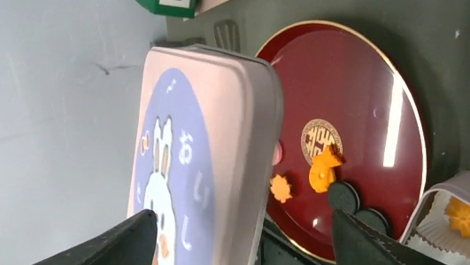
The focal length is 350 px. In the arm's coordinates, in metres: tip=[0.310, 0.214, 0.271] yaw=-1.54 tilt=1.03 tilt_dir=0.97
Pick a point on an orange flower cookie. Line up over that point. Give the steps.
Orange flower cookie: pixel (467, 221)
Going straight down, the gripper lands at: (243, 215)
Gap right in the image ≈ 0.008 m
Gap up in the image ≈ -0.075 m
Image right, in the arm's axes = (cos(yaw), sin(yaw)) = (cos(-1.54), sin(-1.54)) = (0.031, -1.000)
Image up, in the arm's axes = (-sin(yaw), cos(yaw)) = (1.000, 0.031)
Move = gap right × image right + gap up × image up = 0.008 × (0.031, -1.000) + (-0.075) × (1.000, 0.031) = (-0.075, -0.010) m
Goal = tip + move = (0.310, 0.214) + (-0.075, -0.010) = (0.235, 0.204) m
Distance to move = √((-0.075)² + (-0.010)²) = 0.076 m
Lined up to begin with (within 0.02 m)? 0.076 ≥ 0.02, so no
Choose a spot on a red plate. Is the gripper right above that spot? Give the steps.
Red plate: pixel (347, 99)
Going straight down, the gripper lands at: (243, 215)
Gap right in the image ≈ -0.145 m (measured parallel to the ground, though from here the point appears right of the landing spot)
Gap up in the image ≈ 0.010 m
Image right, in the arm's axes = (cos(yaw), sin(yaw)) = (cos(-1.54), sin(-1.54)) = (0.031, -1.000)
Image up, in the arm's axes = (-sin(yaw), cos(yaw)) = (1.000, 0.031)
Move = gap right × image right + gap up × image up = -0.145 × (0.031, -1.000) + 0.010 × (1.000, 0.031) = (0.006, 0.145) m
Goal = tip + move = (0.310, 0.214) + (0.006, 0.145) = (0.316, 0.359) m
Distance to move = √(0.006² + 0.145²) = 0.145 m
Lined up (within 0.02 m)? 0.145 ≥ 0.02, so no
